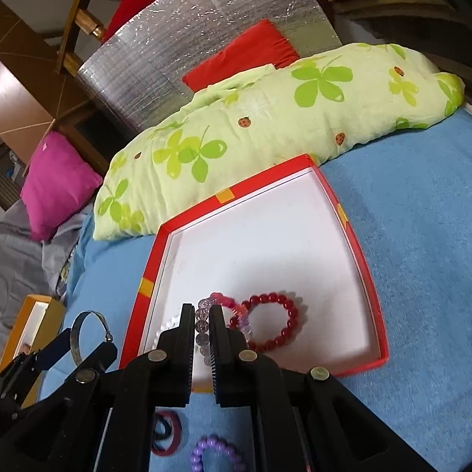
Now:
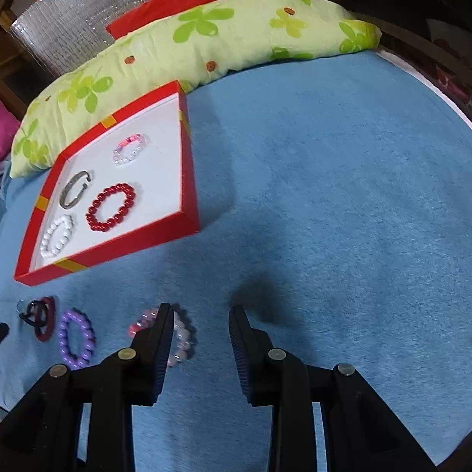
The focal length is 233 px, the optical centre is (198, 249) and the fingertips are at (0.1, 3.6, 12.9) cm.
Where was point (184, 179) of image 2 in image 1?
[371, 306]
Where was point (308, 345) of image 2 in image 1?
out of view
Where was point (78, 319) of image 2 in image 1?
[224, 450]
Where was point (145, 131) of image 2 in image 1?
[281, 217]
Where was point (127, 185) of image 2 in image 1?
[284, 296]
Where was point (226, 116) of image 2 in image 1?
[378, 211]
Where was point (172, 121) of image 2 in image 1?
[315, 208]
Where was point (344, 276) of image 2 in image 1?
out of view
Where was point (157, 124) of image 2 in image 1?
[292, 207]
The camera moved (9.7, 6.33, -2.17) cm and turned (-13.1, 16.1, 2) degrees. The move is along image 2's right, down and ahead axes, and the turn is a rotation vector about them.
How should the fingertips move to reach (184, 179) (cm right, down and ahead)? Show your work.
Same point in image 1: (371, 306)
Lens distortion: too large to triangulate
Estimated depth ~ 18.0 cm
Right of the camera ~ -1.1 cm
Down from the camera ~ -5.6 cm
From the fingertips = (right, down, depth) - fingertips = (-1.1, -5.6, 18.0) - (0.1, 3.6, 12.9) = (-1.2, -9.2, 5.1) cm
Between the fingers? no
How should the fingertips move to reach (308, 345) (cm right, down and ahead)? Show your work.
Same point in image 1: out of view, so can't triangulate
Estimated depth ~ 11.7 cm
Right of the camera ~ 6.4 cm
Down from the camera ~ 5.6 cm
From the fingertips = (right, down, depth) - fingertips = (6.4, 5.6, 11.7) - (0.1, 3.6, 12.9) = (6.3, 2.0, -1.2) cm
Between the fingers? no
